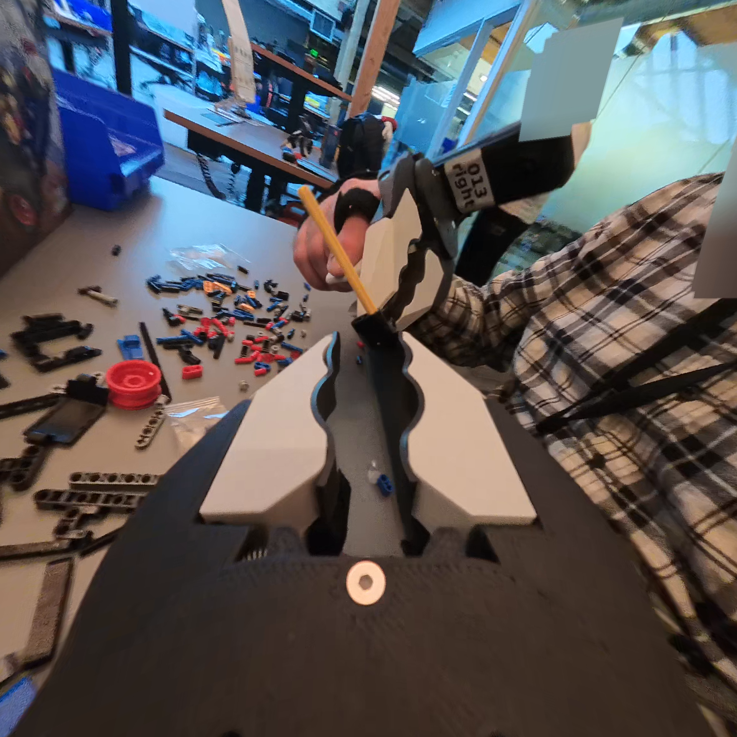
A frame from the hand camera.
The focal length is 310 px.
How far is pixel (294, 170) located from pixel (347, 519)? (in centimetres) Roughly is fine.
159 cm
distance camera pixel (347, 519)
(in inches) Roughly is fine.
8 in
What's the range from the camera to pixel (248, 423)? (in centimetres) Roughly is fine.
8 cm
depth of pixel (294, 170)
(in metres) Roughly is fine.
1.40 m
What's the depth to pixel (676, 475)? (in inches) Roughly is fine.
8 in
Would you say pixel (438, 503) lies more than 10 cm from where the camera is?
No
